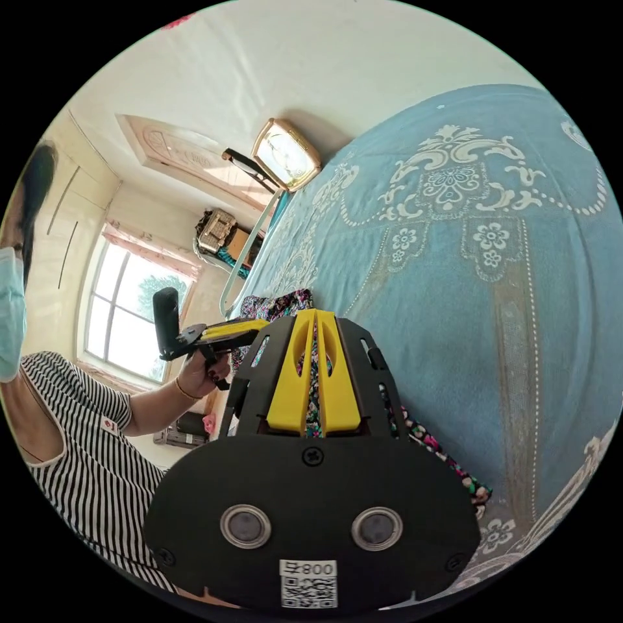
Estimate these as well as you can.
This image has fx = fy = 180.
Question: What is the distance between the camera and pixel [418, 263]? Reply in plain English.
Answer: Its depth is about 17.1 centimeters.

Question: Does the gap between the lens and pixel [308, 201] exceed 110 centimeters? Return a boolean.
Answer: false

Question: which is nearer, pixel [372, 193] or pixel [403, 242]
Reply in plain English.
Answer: That would be pixel [403, 242].

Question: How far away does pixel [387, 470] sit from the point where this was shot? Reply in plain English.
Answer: Maybe 4.0 centimeters.

